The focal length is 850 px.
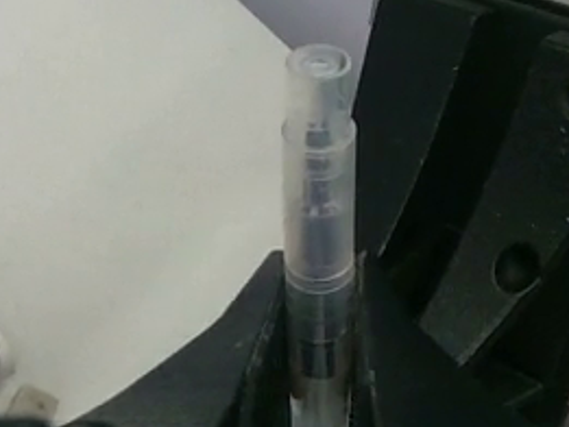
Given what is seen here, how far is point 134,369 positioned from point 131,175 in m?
0.141

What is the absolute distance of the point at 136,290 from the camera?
0.531m

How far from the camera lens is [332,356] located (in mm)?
130

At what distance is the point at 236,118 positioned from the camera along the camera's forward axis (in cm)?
67.3

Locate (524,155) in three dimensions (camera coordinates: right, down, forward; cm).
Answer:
(4.4, -1.1, 15.2)

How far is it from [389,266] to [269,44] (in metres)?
0.611

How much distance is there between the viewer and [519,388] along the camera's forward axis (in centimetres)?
17.9

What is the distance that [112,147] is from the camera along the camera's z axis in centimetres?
58.3

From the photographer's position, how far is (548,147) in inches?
5.93

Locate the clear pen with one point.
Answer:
(317, 184)

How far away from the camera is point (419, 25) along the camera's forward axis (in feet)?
0.532

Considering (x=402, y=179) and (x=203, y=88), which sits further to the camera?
(x=203, y=88)

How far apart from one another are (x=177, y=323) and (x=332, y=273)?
420 millimetres

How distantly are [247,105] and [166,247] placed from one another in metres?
0.174

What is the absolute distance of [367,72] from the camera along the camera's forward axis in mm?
168

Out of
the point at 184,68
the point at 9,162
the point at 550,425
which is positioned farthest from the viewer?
the point at 184,68

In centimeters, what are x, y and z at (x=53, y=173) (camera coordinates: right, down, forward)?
(-14.3, -2.6, 54.3)

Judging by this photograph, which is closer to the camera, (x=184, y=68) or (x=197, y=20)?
(x=184, y=68)
